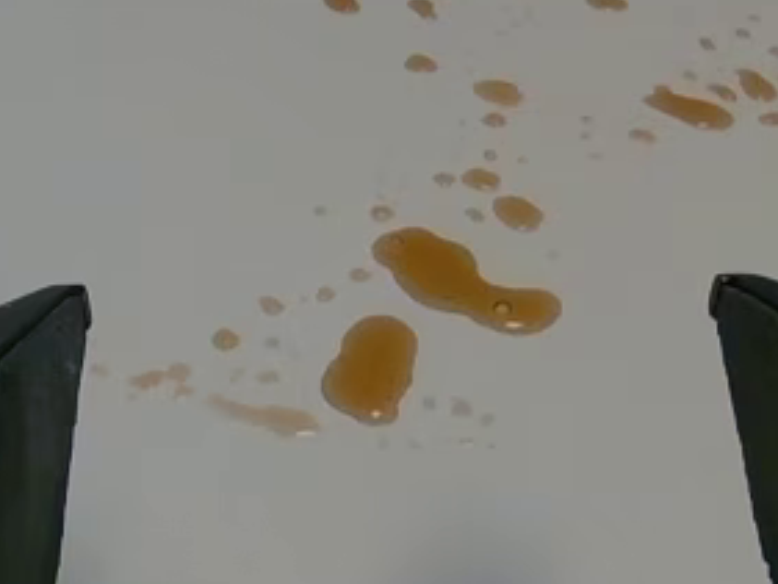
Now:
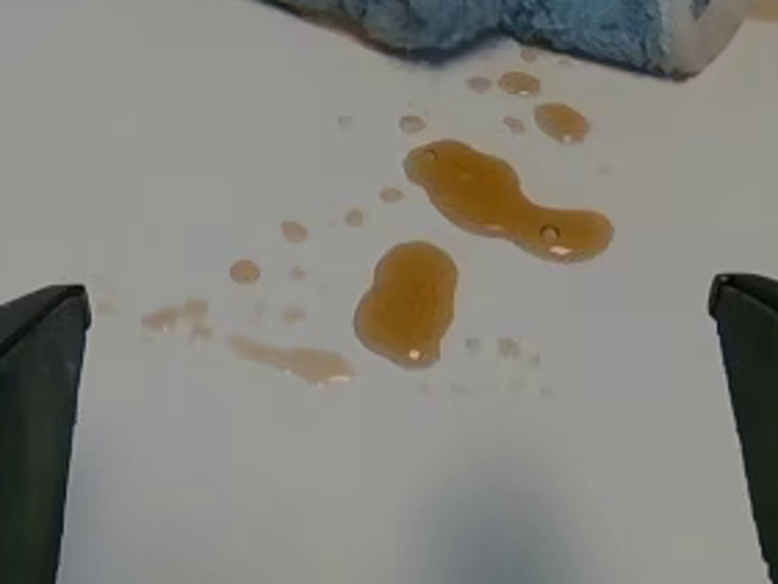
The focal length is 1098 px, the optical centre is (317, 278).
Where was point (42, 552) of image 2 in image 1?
on the gripper
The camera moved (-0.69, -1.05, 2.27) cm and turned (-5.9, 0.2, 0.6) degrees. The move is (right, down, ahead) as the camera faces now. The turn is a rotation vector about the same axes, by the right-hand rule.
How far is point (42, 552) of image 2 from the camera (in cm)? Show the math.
In image 1: it moves with the camera, so can't triangulate
Estimated depth ≈ 10.2 cm
